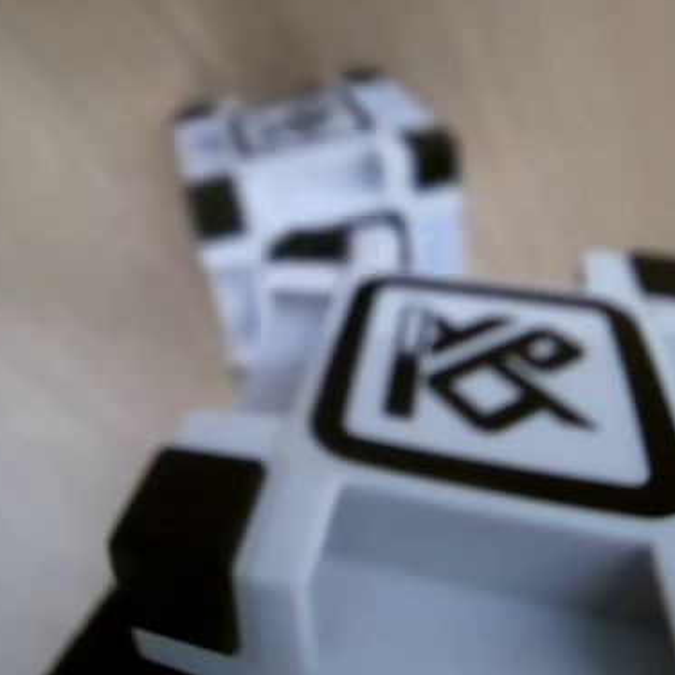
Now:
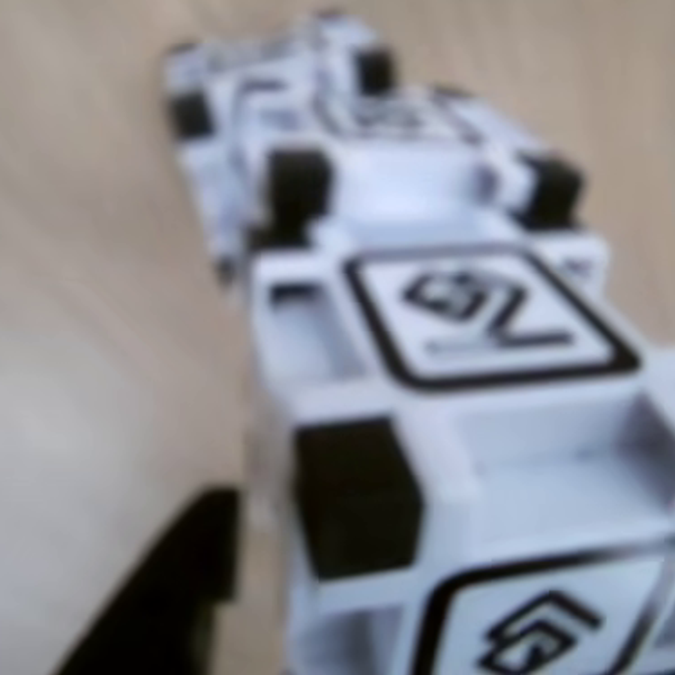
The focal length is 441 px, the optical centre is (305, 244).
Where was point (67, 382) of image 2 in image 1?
[37, 418]
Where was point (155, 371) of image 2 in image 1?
[133, 408]
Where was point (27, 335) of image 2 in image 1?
out of view
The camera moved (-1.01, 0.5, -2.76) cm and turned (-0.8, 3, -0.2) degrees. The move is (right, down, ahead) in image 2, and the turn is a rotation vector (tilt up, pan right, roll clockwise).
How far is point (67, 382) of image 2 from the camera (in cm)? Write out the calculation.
In image 1: (37, 418)
Lens distortion: small
Corrected for the turn = (37, 418) rotated by (0.8, -3, 0.2) degrees = (5, 416)
Parallax in x = 5 - 67 = -62 px
Pixels from centre = 5 - 305 = -300 px
Depth = (focal length * move right - pixels from centre * move ahead) / parallax = (441 * (-1.01) - (-300) * (-2.76)) / (-62) = (-445.41 - 828) / (-62) = -1273.41 / (-62) = 20.5 cm
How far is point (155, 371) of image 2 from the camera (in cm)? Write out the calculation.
In image 1: (133, 408)
Lens distortion: small
Corrected for the turn = (133, 408) rotated by (0.8, -3, 0.2) degrees = (106, 404)
Parallax in x = 106 - 155 = -49 px
Pixels from centre = 106 - 305 = -199 px
Depth = (focal length * move right - pixels from centre * move ahead) / parallax = (441 * (-1.01) - (-199) * (-2.76)) / (-49) = (-445.41 - 549.24) / (-49) = -994.65 / (-49) = 20.3 cm
